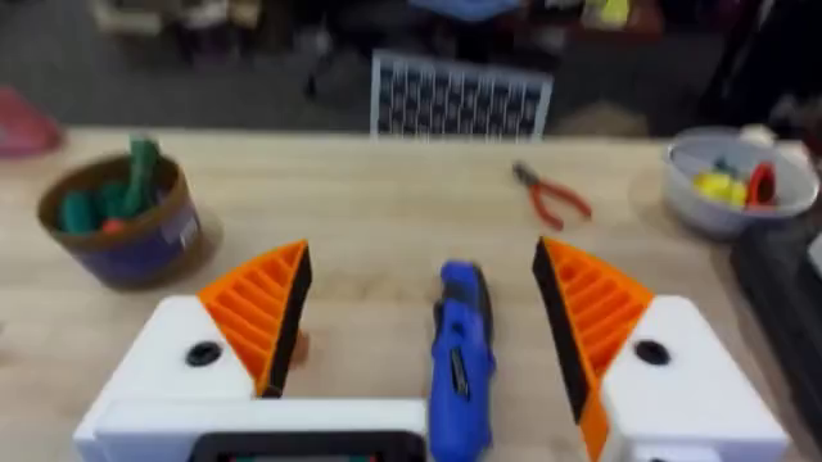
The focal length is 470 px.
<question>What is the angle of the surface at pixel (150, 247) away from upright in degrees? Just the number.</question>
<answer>4</answer>
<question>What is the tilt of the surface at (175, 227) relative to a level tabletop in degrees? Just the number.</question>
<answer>86</answer>
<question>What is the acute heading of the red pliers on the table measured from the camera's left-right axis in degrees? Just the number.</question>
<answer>64</answer>
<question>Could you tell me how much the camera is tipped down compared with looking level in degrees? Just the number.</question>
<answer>44</answer>
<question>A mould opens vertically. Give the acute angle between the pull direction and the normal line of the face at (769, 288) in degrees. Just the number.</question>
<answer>85</answer>
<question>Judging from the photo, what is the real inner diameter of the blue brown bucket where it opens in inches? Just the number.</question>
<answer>5.2</answer>
